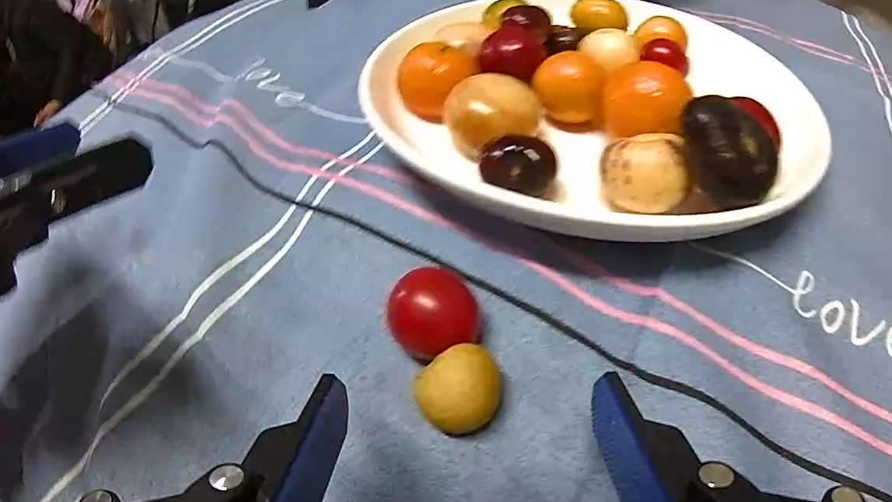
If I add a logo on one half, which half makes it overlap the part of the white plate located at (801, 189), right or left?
right
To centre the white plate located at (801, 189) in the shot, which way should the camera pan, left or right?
right
